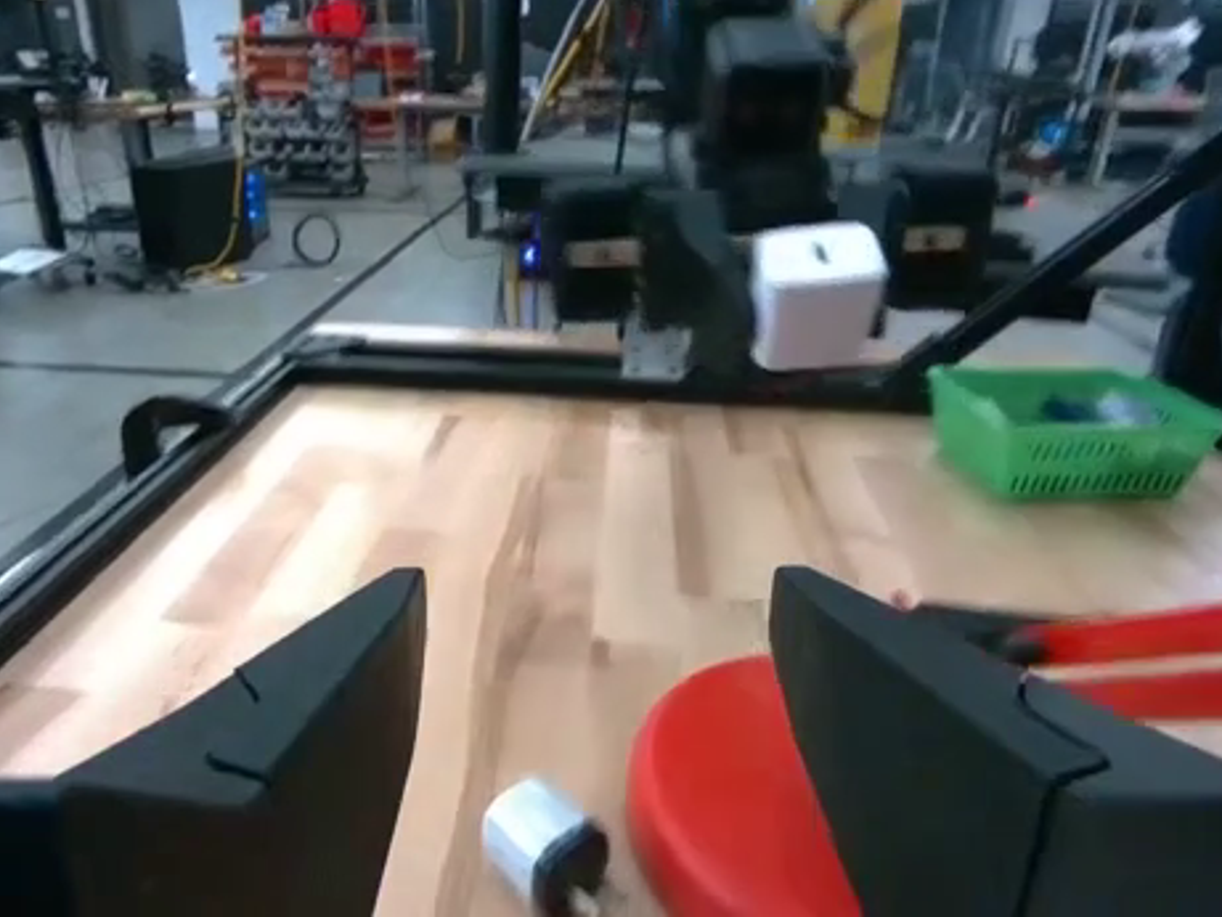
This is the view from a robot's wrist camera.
[request] How far does the white block at (817,263) lie from the point of view of this shot?
1: 120 cm
2: 74 cm
3: 29 cm
4: 46 cm
[reply] 3
[request] width of the white block at (817,263)?
1: 6 cm
2: 4 cm
[reply] 2
